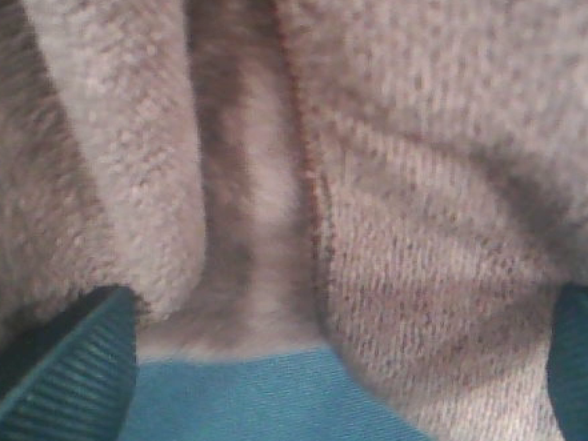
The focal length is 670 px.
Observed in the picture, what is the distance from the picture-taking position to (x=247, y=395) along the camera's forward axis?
31.5 centimetres

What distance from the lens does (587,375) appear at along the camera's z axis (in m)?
0.10

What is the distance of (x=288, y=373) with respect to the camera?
0.32 meters

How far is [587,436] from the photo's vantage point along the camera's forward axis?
3.99 inches
